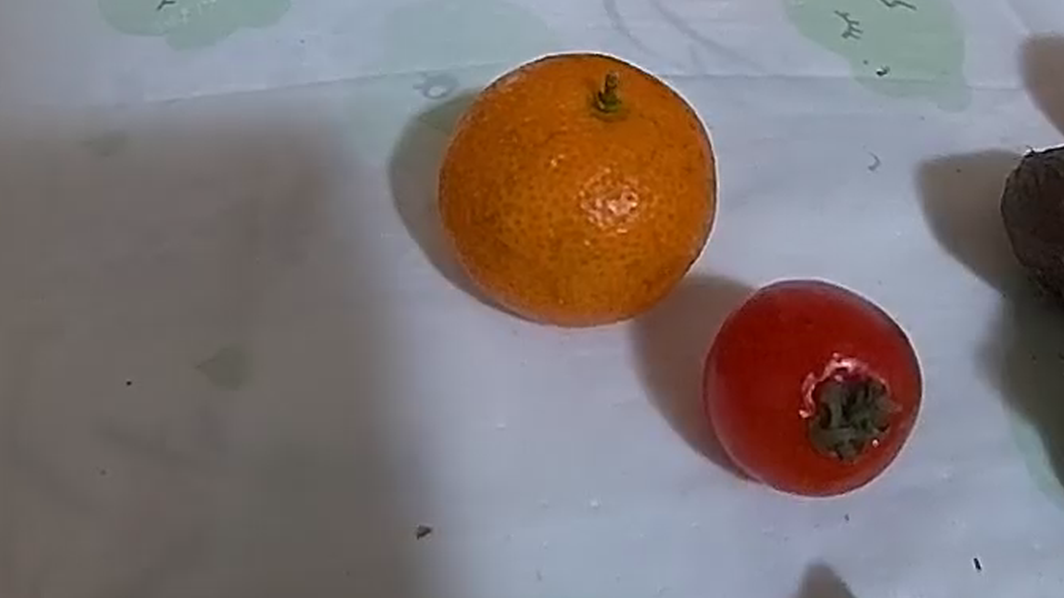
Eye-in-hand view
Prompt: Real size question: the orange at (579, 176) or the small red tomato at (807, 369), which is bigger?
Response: orange

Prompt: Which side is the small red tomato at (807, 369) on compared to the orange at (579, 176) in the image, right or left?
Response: right

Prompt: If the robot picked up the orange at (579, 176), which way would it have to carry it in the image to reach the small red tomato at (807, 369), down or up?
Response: down

